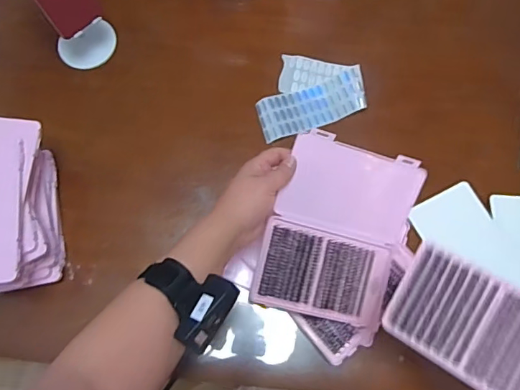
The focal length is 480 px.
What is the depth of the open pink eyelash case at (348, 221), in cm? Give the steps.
Edge pixels: (355, 147), (301, 315)
True size ≈ 22.8 cm
Size in pixels = √((355 − 301)² + (315 − 147)²) = 176 px
Distance = focal length × true size / size in pixels = 480 × 22.8 / 176 = 62.2 cm
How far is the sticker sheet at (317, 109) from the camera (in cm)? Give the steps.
Edge pixels: (257, 117), (363, 83)
True size ≈ 17.2 cm
Size in pixels = √((363 − 257)² + (117 − 83)²) = 111 px
Distance = focal length × true size / size in pixels = 480 × 17.2 / 111 = 74.4 cm
